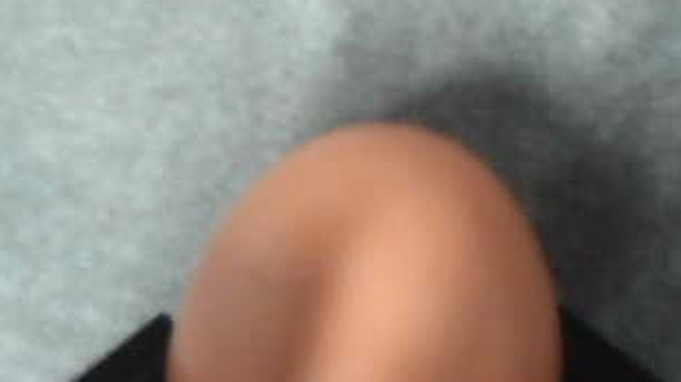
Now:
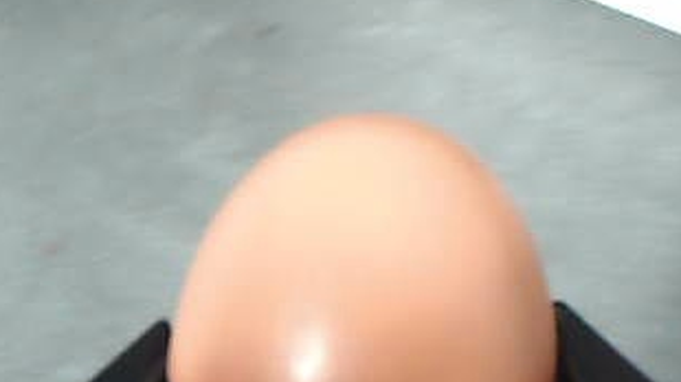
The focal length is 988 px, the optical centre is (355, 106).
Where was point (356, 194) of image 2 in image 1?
moved
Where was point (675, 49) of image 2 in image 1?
out of view
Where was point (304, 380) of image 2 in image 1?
moved
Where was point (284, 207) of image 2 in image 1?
moved
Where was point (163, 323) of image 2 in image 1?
on the gripper
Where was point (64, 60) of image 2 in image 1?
out of view
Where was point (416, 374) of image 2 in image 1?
moved
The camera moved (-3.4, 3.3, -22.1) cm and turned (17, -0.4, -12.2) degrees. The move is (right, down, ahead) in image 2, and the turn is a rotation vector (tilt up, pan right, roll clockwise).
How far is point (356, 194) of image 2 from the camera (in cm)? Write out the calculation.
Same point in image 1: it moved, so can't triangulate
Depth by eye ~ 10.2 cm
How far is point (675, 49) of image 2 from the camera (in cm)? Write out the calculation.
Same point in image 1: out of view, so can't triangulate
Depth by eye ~ 34.5 cm
